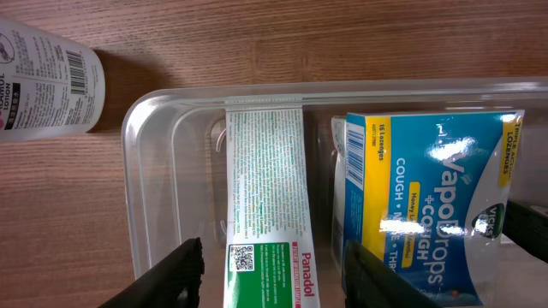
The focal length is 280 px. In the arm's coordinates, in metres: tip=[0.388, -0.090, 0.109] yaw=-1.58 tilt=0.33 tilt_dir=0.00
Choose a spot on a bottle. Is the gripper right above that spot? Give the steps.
Bottle: at (52, 74)
Going straight down, the gripper lands at: (273, 200)
Error right in the picture: about -0.128 m
Error up in the picture: about 0.070 m
Picture right, in the arm's axes = (cos(yaw), sin(yaw)) = (cos(-1.58), sin(-1.58)) = (-0.009, -1.000)
Picture up, in the arm's axes = (-sin(yaw), cos(yaw)) = (1.000, -0.009)
Move = error right * picture right + error up * picture up = -0.128 * (-0.009, -1.000) + 0.070 * (1.000, -0.009) = (0.071, 0.127) m
Goal = tip + move = (0.388, -0.090) + (0.071, 0.127) = (0.459, 0.037) m
Distance to move = sqrt(0.071^2 + 0.127^2) = 0.145 m
Lined up (within 0.02 m)? 0.145 >= 0.02, so no
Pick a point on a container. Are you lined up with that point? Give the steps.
Container: at (163, 210)
Going straight down, the gripper lands at: (273, 200)
Error right in the picture: about -0.055 m
Error up in the picture: about 0.000 m
Picture right, in the arm's axes = (cos(yaw), sin(yaw)) = (cos(-1.58), sin(-1.58)) = (-0.009, -1.000)
Picture up, in the arm's axes = (-sin(yaw), cos(yaw)) = (1.000, -0.009)
Move = error right * picture right + error up * picture up = -0.055 * (-0.009, -1.000) + 0.000 * (1.000, -0.009) = (0.000, 0.055) m
Goal = tip + move = (0.388, -0.090) + (0.000, 0.055) = (0.388, -0.035) m
Distance to move = sqrt(0.000^2 + 0.055^2) = 0.055 m
Lined up (within 0.02 m)? 0.055 >= 0.02, so no
